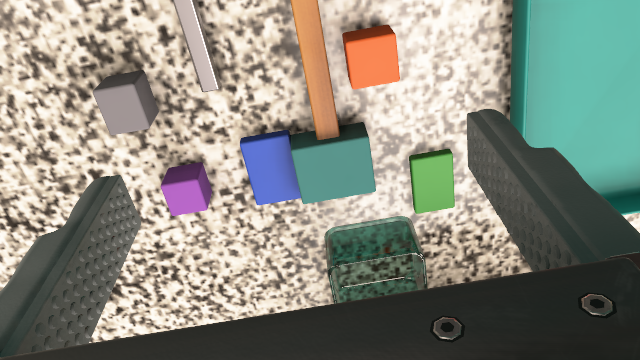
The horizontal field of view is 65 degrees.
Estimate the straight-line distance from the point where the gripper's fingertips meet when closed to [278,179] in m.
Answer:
0.248

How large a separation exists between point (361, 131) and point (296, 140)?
51 mm

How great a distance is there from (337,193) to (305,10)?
0.462 ft

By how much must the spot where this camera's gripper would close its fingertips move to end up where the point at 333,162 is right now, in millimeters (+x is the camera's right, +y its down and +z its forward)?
(18, -10, 221)

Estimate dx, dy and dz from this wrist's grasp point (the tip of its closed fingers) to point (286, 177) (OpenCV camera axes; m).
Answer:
(-0.020, 0.001, 0.246)

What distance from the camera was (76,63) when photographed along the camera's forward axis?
1.206 ft

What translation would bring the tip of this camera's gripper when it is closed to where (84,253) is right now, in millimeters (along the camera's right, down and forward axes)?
(-54, 22, -34)

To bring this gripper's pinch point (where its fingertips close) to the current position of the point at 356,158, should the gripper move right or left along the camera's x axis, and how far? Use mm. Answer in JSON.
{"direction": "right", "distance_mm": 35}

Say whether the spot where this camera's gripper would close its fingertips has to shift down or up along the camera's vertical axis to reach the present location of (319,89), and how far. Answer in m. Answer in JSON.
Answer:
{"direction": "up", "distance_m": 0.062}

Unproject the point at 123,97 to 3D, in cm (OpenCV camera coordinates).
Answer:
(-13.6, -5.7, 34.9)

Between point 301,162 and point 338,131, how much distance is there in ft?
0.121

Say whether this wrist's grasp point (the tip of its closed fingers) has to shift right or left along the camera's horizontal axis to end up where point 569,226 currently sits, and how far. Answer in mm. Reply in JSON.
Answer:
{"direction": "right", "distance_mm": 59}

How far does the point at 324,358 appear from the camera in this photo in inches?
2.74

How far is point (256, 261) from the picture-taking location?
0.468 m

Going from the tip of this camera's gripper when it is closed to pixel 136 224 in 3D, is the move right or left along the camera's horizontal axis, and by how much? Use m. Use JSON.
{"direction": "left", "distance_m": 0.053}

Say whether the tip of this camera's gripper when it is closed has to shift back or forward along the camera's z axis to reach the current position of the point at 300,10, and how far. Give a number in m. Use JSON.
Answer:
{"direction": "forward", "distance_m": 0.173}

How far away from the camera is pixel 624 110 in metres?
0.406

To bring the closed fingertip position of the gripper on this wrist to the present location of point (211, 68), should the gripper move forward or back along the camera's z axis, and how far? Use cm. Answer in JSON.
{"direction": "forward", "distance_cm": 19.9}

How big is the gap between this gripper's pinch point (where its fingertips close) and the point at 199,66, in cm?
22.7

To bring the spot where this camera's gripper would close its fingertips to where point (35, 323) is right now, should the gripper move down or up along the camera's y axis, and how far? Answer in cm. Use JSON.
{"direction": "down", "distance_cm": 3.4}
